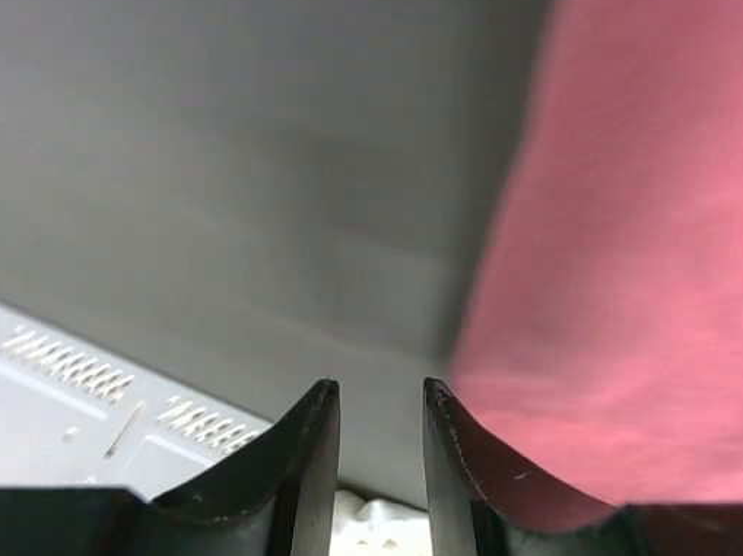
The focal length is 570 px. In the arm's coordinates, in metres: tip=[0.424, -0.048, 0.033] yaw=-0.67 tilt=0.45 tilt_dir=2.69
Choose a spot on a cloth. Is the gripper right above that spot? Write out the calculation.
Cloth: at (694, 367)
Going straight down, the gripper lands at: (400, 350)
Error right in the picture: about 0.060 m
Error up in the picture: about 0.044 m (measured parallel to the ground, though from here the point appears below the landing spot)
Picture right, in the arm's axes = (cos(yaw), sin(yaw)) = (cos(-0.67), sin(-0.67)) = (0.784, -0.621)
Picture up, in the arm's axes = (-sin(yaw), cos(yaw)) = (0.621, 0.784)
Move = error right * picture right + error up * picture up = 0.060 * (0.784, -0.621) + 0.044 * (0.621, 0.784) = (0.074, -0.003) m
Target = tip + move = (0.424, -0.048) + (0.074, -0.003) = (0.498, -0.051) m
Distance to move = sqrt(0.074^2 + (-0.003)^2) = 0.074 m
Lined up (within 0.02 m)? 0.074 >= 0.02, so no
